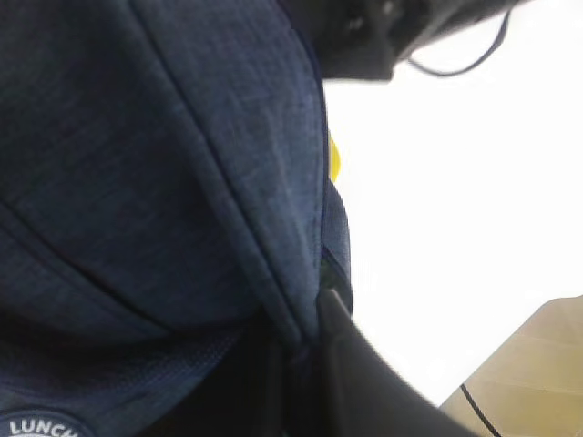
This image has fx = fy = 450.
Measured in 3D, the distance from pixel <131, 314> to pixel <404, 305> is 26.7 centimetres.
The camera is separated from pixel <131, 314> by 11.7 centimetres.
The estimated distance from pixel <549, 86> to pixel <213, 397> is 45.0 centimetres.
